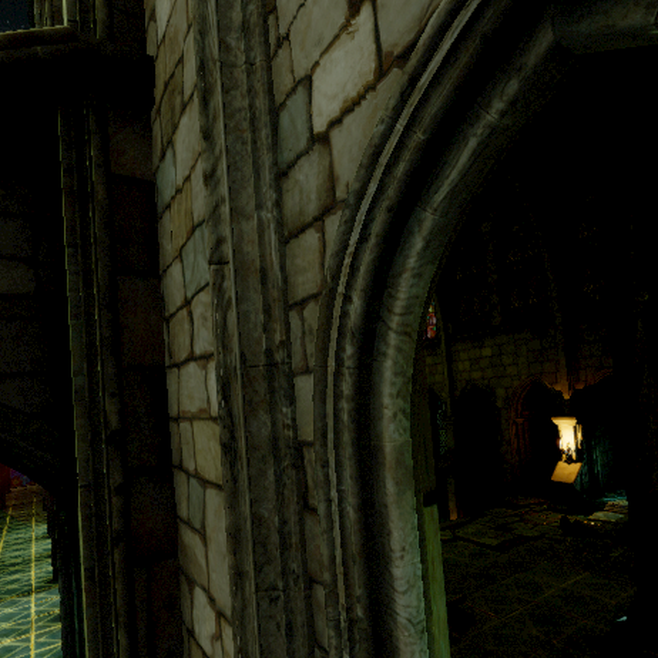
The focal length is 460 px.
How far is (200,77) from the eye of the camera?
102 inches

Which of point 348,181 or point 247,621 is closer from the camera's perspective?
point 348,181

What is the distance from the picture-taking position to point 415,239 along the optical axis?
1.83 metres

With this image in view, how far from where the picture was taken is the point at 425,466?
10.2 feet

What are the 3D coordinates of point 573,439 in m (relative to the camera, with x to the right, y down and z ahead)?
(9.12, 4.15, 16.32)

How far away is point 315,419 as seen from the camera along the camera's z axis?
6.82ft

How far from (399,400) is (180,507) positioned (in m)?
1.94

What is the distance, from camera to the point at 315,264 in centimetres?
219

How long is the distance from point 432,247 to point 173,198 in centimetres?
197

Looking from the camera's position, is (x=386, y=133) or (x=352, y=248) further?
(x=352, y=248)

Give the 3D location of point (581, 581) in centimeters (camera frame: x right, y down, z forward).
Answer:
(600, 600, 1002)

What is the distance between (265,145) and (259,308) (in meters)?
0.86

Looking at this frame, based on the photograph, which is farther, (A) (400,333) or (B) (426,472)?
(B) (426,472)

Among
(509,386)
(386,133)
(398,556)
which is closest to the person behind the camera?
(386,133)

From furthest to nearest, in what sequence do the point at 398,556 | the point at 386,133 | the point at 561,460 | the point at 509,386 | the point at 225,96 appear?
the point at 509,386, the point at 561,460, the point at 225,96, the point at 398,556, the point at 386,133

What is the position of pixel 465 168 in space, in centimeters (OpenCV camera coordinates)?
(49, -56, 167)

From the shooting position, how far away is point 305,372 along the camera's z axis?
228 centimetres

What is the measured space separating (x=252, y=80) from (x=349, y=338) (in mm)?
1593

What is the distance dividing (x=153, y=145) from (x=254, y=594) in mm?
3146

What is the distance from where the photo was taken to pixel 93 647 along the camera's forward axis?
2.85 m

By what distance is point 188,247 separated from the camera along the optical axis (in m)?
2.83

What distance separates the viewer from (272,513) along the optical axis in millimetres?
2280

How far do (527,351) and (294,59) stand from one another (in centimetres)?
1834
